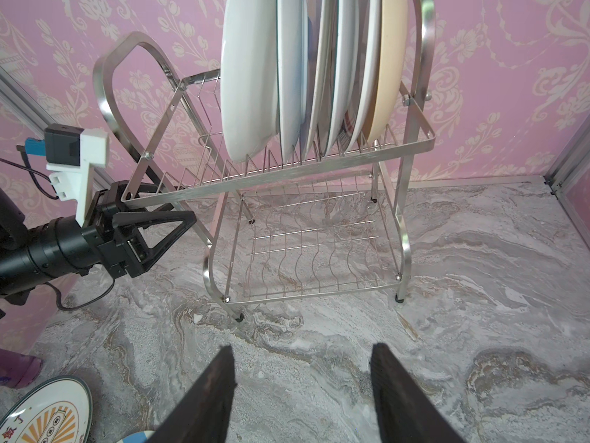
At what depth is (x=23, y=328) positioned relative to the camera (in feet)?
2.019

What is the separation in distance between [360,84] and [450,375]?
41.1cm

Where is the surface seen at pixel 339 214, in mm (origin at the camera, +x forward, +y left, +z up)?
(595, -109, 17)

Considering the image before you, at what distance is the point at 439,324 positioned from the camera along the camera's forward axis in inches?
16.39

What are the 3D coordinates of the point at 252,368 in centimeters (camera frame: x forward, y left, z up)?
(44.5, 7.3, -24.1)

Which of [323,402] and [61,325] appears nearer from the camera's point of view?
[323,402]

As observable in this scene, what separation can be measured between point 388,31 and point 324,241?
422 millimetres

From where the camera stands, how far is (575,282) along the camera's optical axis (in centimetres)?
40.6

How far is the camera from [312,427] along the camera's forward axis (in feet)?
1.245

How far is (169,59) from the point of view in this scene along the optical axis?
0.485 metres

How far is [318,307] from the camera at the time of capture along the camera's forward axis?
1.570 ft

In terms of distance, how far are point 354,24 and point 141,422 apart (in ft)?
1.978

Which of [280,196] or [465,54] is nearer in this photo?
[465,54]

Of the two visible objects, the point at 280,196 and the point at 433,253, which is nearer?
the point at 433,253

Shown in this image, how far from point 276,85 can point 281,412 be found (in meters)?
0.432

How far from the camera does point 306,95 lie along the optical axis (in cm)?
20.3

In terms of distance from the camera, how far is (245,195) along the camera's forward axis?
0.705m

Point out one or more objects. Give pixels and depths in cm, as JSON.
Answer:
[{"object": "bench", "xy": [483, 287], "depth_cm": 43.4}, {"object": "dish rack", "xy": [291, 168], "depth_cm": 22.0}]
